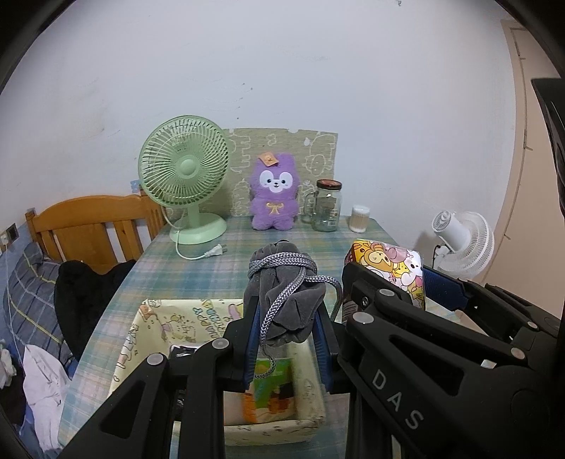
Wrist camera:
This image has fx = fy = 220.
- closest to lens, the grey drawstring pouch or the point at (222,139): the grey drawstring pouch
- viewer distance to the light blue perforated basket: no light blue perforated basket in view
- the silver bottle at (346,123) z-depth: no silver bottle visible
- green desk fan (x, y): (184,177)
